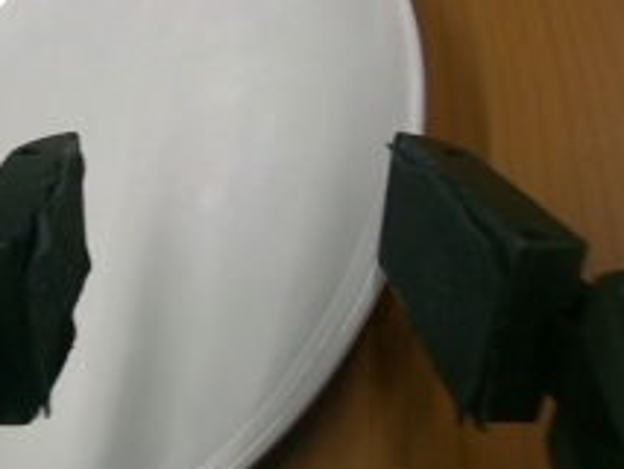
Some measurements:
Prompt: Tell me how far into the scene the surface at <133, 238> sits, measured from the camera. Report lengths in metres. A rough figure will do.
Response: 0.16

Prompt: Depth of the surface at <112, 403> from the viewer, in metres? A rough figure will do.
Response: 0.15

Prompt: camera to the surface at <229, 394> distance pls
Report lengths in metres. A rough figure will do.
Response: 0.14

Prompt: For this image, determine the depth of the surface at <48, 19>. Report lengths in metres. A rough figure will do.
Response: 0.20

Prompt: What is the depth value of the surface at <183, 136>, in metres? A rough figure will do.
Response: 0.17

